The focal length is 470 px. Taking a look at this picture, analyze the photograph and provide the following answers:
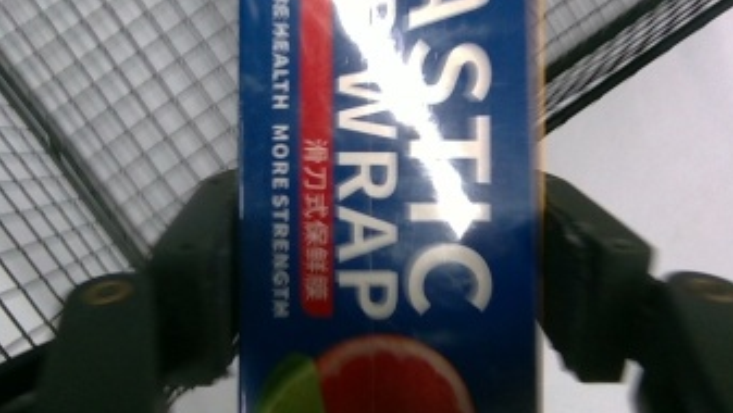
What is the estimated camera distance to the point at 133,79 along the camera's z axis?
218 mm

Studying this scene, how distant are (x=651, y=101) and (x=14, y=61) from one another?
31.5 centimetres

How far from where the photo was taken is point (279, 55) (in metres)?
0.07

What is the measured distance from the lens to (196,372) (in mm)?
69

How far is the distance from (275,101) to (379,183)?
19 millimetres

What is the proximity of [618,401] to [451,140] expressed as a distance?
0.824ft

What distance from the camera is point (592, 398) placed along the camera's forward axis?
0.26 metres

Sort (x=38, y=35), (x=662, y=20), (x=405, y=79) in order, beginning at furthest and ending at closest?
(x=662, y=20), (x=38, y=35), (x=405, y=79)

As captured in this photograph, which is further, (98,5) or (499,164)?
(98,5)

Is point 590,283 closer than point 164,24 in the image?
Yes

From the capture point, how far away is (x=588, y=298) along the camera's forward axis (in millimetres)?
68

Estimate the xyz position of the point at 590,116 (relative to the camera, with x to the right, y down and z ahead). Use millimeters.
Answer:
(115, -47, 244)

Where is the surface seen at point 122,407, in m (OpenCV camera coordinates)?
(-0.025, 0.020, 0.047)

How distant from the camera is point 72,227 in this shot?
0.723ft

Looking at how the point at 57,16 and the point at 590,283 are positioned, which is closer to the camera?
the point at 590,283

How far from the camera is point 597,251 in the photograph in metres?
0.07

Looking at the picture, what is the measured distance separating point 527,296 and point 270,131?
0.04 meters

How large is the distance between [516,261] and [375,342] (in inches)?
0.95

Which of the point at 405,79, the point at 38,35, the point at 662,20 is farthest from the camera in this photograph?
the point at 662,20

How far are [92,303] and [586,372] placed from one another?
0.07 m

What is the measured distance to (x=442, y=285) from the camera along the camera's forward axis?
0.230ft

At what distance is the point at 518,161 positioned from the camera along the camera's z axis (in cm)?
6.9

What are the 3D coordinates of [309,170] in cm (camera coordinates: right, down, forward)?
(-0.8, -0.5, 6.7)
